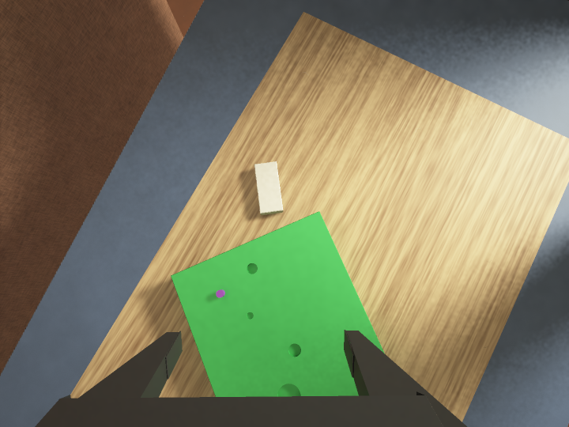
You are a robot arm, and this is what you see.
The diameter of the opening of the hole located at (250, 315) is 6 millimeters.
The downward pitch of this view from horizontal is 81°.
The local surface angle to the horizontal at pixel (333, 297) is 0°.
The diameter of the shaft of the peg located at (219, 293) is 7 millimeters.
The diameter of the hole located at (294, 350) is 12 millimeters.
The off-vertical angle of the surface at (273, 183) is 90°.
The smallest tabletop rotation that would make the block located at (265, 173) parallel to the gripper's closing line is 83°.
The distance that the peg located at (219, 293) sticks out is 8 millimeters.
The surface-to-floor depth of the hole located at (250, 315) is 3 millimeters.
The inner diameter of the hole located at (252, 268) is 10 millimeters.
